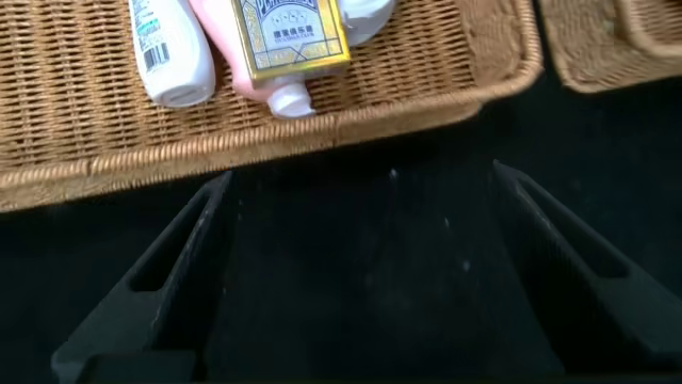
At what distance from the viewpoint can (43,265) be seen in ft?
0.741

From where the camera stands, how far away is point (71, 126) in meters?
0.230

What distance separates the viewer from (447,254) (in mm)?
263

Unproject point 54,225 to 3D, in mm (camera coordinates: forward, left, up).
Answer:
(230, 188, -23)

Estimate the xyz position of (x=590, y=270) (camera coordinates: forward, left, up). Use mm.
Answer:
(76, -57, -18)

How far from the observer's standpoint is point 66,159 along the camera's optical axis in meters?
0.228

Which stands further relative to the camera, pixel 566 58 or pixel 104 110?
pixel 566 58

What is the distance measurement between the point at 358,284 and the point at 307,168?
0.093m

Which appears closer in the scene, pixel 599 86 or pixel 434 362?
pixel 434 362

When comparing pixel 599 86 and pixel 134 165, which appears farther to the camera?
pixel 599 86

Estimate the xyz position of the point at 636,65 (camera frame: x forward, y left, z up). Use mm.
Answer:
(261, -231, 96)

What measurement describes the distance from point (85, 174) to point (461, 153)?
0.249 meters

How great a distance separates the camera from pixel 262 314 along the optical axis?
240 mm

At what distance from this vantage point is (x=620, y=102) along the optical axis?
0.297m

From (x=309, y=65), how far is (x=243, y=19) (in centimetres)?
4.9

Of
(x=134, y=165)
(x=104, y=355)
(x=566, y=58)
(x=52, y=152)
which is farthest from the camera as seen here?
(x=566, y=58)

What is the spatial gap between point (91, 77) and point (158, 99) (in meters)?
0.065

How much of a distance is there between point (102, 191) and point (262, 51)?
5.67 inches

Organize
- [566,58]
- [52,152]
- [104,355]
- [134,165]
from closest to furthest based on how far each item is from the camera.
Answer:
[104,355] → [134,165] → [52,152] → [566,58]

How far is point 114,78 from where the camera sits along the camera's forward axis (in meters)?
0.236

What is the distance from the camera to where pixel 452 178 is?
0.270 meters

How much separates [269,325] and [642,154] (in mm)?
340

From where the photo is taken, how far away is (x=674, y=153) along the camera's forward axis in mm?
298
